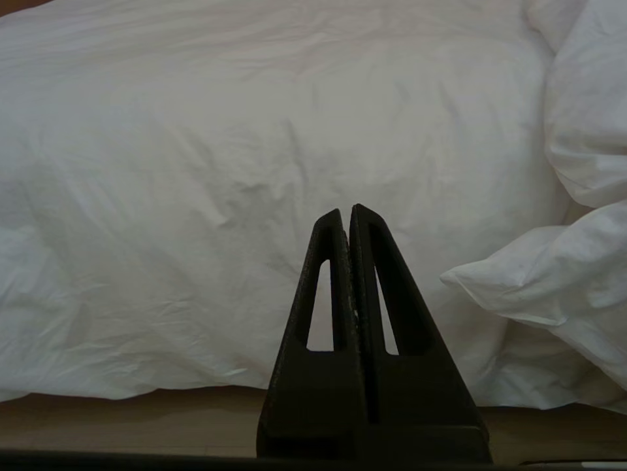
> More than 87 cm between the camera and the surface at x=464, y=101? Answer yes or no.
no
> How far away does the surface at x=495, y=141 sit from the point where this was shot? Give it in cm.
46.3 cm from the camera.
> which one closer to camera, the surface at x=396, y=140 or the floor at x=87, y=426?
It's the surface at x=396, y=140.
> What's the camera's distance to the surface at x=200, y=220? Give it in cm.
Depth: 46.8 cm.
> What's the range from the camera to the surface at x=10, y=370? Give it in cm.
About 54.7 cm.
